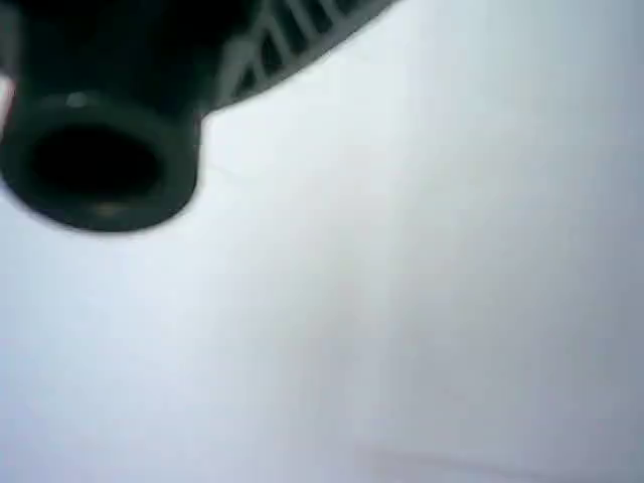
1. Where along the depth axis is pixel column 62, row 439, counting from the camera?
a: 35.8 cm
b: 22.0 cm
b
2. Is pixel column 60, row 431 more distant from the camera than 12 cm?
a: Yes
b: No
a
3. Could you estimate how far pixel column 94, row 384 is from the camera?
a: 22.7 cm
b: 11.8 cm
a
4. Would you say pixel column 225, row 462 sits under 33 cm away from the camera?
a: Yes
b: No
a
